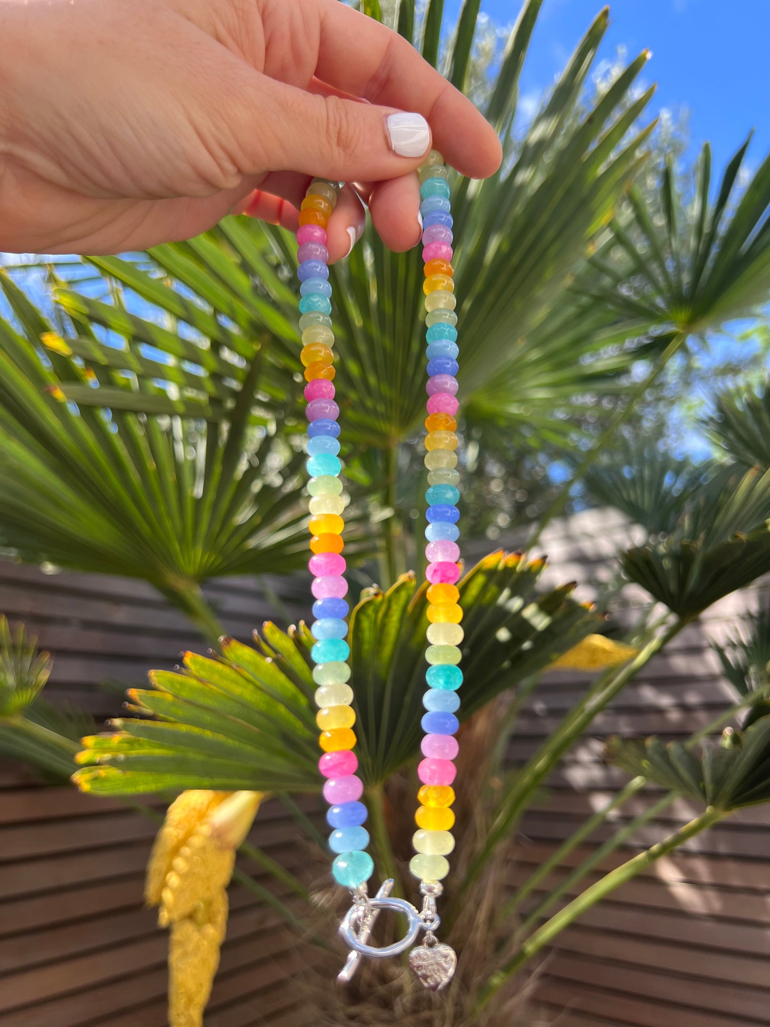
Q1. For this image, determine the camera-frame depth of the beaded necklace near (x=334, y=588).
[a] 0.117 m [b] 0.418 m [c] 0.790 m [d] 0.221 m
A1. d

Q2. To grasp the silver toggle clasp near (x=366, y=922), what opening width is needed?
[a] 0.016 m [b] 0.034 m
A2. a

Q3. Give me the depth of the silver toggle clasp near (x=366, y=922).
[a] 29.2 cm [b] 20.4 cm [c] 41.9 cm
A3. b

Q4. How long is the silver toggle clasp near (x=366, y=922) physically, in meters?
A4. 0.025 m.

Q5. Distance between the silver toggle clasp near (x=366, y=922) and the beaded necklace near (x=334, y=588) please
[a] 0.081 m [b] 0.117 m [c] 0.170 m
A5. a

